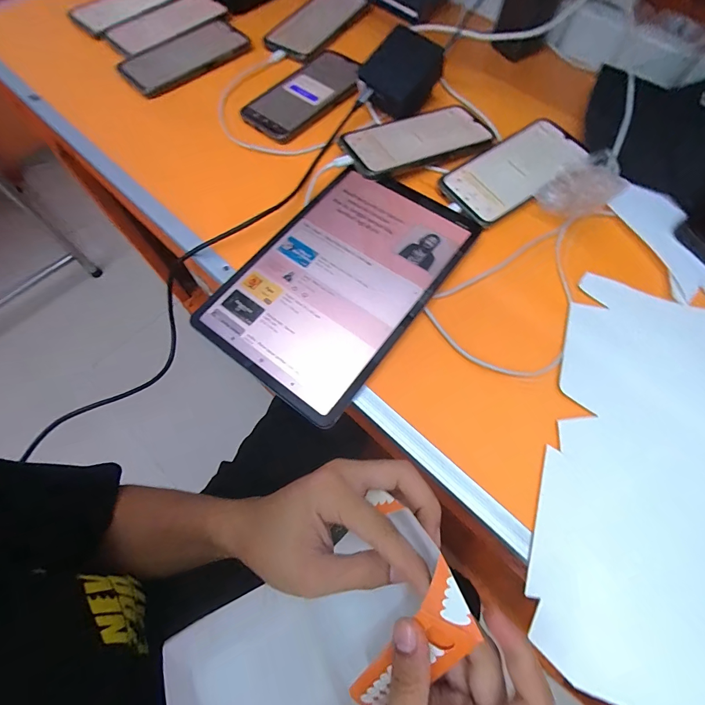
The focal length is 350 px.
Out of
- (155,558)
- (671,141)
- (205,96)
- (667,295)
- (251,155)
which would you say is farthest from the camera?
(251,155)

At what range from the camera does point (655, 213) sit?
0.37 metres

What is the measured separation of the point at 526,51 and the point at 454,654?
0.68 meters

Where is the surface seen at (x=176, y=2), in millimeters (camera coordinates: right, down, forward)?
(-284, -564, 570)

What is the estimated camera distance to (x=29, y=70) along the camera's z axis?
0.82 meters

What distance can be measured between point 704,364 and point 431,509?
0.29 m

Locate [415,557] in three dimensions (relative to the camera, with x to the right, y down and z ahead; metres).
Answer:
(0.035, 0.113, 0.196)

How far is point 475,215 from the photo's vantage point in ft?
1.21

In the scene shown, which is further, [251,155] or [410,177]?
[251,155]

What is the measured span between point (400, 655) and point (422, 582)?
0.04 meters

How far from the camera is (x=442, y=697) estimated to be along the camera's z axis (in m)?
0.21

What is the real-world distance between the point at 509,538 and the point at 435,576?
0.327 ft

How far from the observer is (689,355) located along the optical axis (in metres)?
0.32

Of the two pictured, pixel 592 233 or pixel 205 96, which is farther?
pixel 205 96

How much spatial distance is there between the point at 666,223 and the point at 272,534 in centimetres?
47.2

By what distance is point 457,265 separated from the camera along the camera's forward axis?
0.34 meters

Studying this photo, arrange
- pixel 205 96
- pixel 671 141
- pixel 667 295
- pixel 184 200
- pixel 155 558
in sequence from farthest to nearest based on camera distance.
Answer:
pixel 184 200 > pixel 205 96 > pixel 671 141 > pixel 667 295 > pixel 155 558

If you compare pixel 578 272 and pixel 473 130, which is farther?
pixel 473 130

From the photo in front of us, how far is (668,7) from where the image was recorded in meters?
0.45

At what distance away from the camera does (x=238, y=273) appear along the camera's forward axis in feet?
1.12

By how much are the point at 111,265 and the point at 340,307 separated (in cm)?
152.5

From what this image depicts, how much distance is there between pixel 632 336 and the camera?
326 millimetres

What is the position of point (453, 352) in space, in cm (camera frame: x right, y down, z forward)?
(8.7, 0.0, 30.7)
